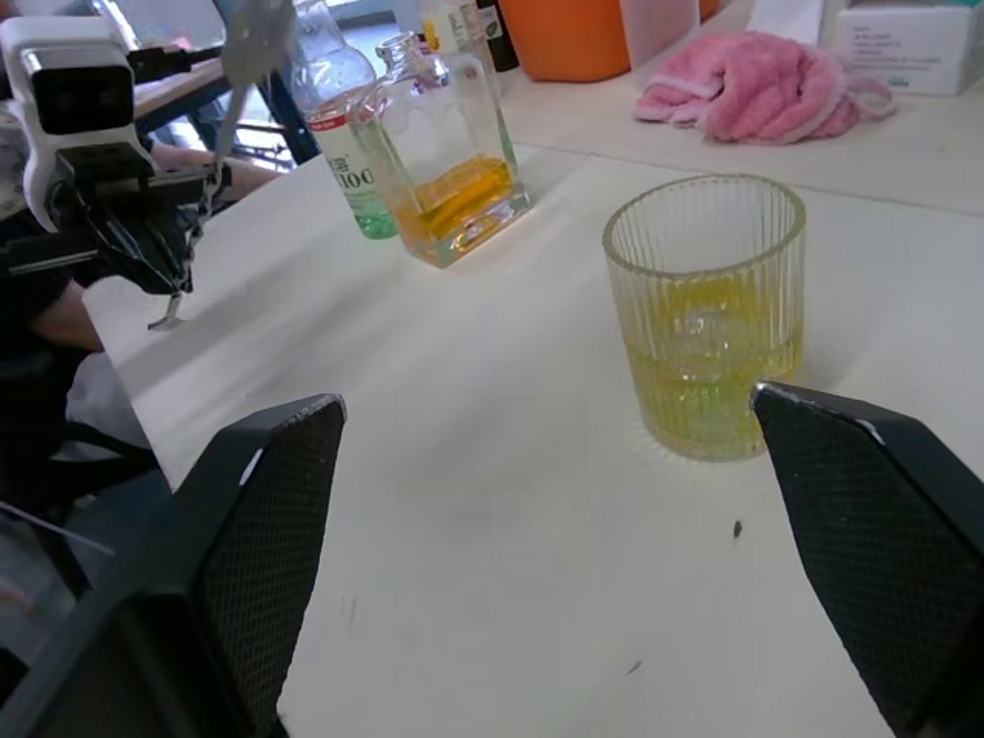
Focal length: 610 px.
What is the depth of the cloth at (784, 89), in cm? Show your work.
True size ≈ 17.8 cm
Endpoints: (649, 81), (892, 96)
Apparent size = √((892 − 649)² + (96 − 81)²) = 243 px
Distance from the camera = focal length × true size ÷ apparent size = 610 × 17.8 ÷ 243 = 44.7 cm
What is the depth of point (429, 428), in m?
0.309
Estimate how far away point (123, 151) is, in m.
0.292
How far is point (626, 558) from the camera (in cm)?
22.6
